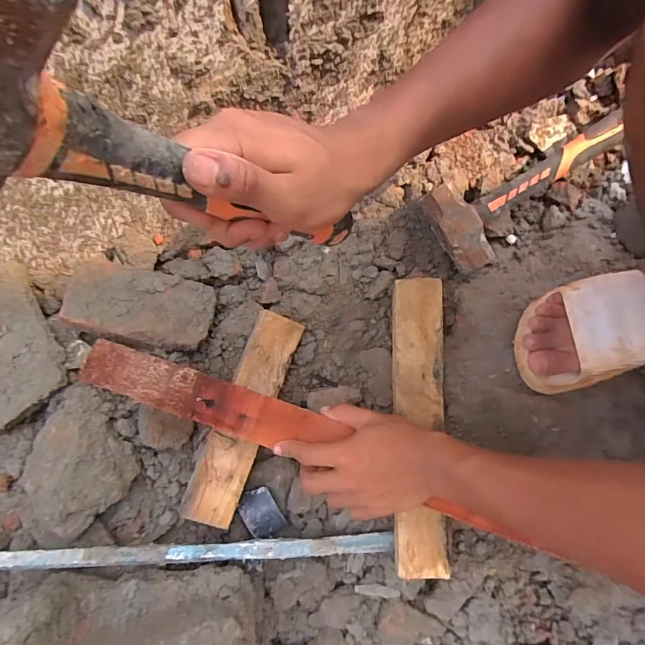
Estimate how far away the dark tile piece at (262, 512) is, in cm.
50.4
